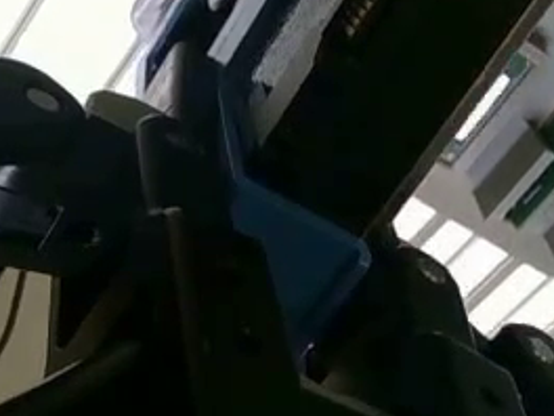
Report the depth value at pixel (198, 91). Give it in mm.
I'd estimate 145 mm.
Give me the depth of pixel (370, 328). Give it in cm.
It's about 12.1 cm away.
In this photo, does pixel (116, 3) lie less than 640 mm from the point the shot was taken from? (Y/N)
Y.
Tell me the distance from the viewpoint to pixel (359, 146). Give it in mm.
Depth: 123 mm.
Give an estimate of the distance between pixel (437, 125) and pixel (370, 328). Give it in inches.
~1.2 in
